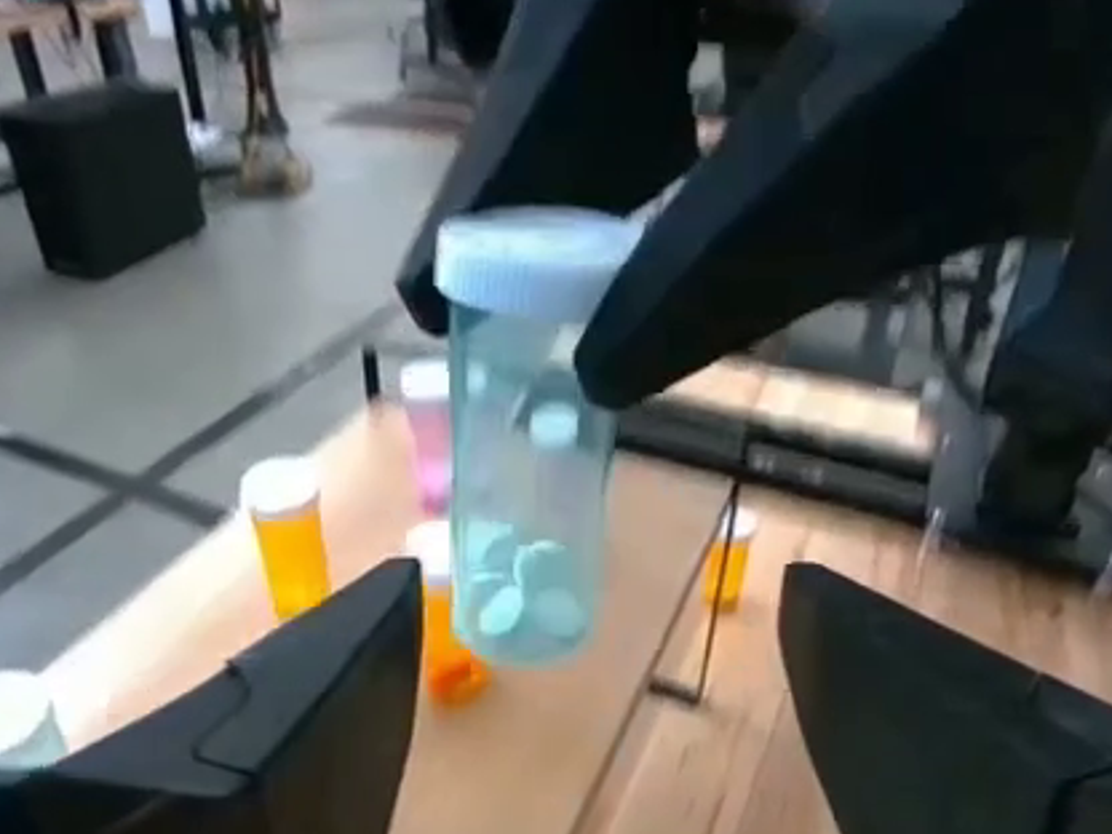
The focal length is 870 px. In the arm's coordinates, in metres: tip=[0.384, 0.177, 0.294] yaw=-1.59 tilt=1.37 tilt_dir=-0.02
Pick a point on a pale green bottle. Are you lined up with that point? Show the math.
Pale green bottle: pixel (530, 477)
Going straight down, the gripper lands: below the picture
Gap right in the picture ~ -0.011 m
Gap up in the picture ~ 0.013 m
Picture right, in the arm's axes = (cos(yaw), sin(yaw)) = (cos(-1.59), sin(-1.59)) = (-0.019, -1.000)
Picture up, in the arm's axes = (-sin(yaw), cos(yaw)) = (1.000, -0.019)
Move = gap right * picture right + gap up * picture up = -0.011 * (-0.019, -1.000) + 0.013 * (1.000, -0.019) = (0.013, 0.011) m
Goal = tip + move = (0.384, 0.177) + (0.013, 0.011) = (0.397, 0.188) m
Length of the move = sqrt(0.013**2 + 0.011**2) = 0.017 m
Lined up (within 0.02 m)? 0.017 < 0.02, so yes
